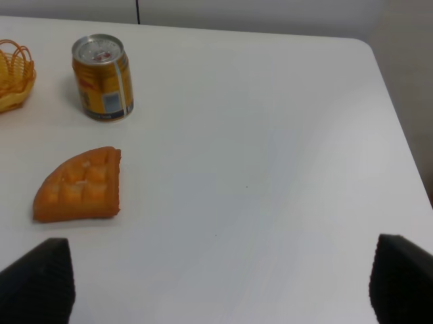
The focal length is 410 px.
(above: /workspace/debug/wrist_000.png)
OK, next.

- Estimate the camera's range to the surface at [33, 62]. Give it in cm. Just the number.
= 52.2
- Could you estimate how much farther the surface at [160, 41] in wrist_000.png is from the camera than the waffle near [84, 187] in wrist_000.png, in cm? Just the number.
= 22.3
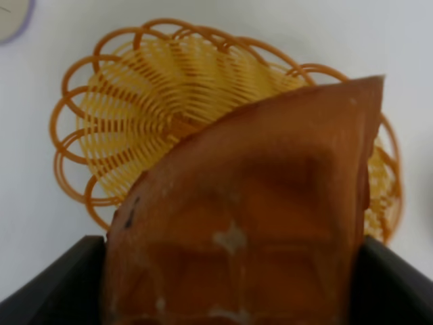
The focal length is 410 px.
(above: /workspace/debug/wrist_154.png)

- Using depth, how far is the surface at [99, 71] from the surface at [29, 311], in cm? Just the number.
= 16.9
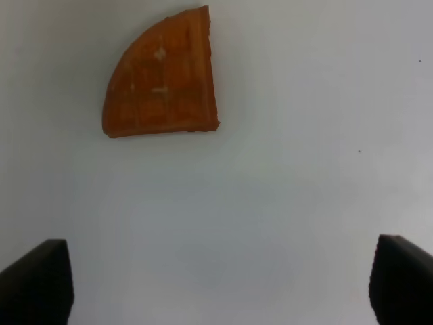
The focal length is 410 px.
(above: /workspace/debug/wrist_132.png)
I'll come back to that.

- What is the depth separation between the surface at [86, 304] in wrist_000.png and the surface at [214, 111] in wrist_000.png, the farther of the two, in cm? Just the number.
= 17.0
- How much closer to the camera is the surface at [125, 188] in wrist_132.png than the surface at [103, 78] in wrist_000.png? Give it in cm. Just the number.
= 13.6
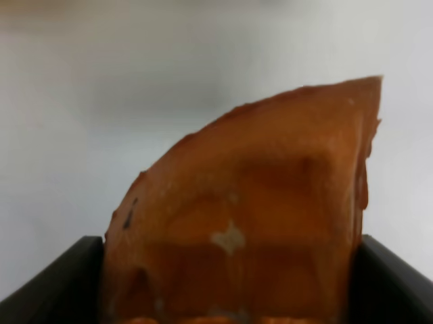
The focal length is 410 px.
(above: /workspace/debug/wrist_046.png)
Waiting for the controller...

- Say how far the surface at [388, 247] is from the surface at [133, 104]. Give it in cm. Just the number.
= 17.2
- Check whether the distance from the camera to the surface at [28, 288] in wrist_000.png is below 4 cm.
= Nope.
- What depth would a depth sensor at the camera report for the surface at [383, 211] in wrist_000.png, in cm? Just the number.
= 46.1
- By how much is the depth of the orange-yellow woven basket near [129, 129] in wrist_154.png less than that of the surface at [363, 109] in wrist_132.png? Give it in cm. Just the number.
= 4.5
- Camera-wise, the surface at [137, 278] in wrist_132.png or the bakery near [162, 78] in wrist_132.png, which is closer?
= bakery near [162, 78] in wrist_132.png
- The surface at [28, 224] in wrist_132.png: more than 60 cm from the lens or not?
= Nope.
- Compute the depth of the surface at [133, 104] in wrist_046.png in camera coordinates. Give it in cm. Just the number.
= 24.4
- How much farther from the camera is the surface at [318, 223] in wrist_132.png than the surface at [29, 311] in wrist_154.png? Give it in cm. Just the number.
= 22.4
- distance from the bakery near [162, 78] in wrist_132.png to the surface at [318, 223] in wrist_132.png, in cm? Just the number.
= 15.8
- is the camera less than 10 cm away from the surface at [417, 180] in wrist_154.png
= Nope.
